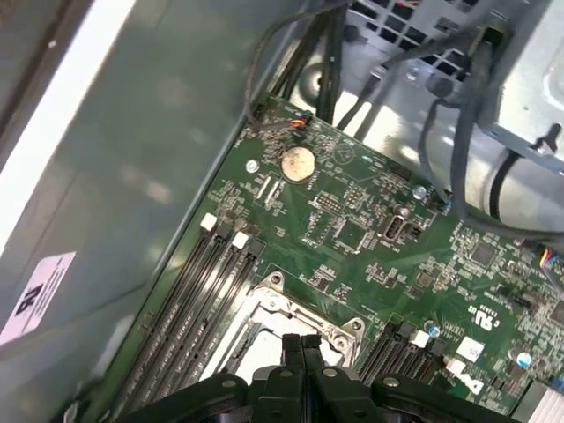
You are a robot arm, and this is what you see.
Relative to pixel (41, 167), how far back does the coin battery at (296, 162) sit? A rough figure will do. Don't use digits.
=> fourteen centimetres
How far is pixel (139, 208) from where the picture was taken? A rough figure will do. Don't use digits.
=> fourteen centimetres
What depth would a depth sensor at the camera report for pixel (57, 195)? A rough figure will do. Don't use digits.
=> nine centimetres
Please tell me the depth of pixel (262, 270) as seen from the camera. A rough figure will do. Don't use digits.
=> twenty-one centimetres
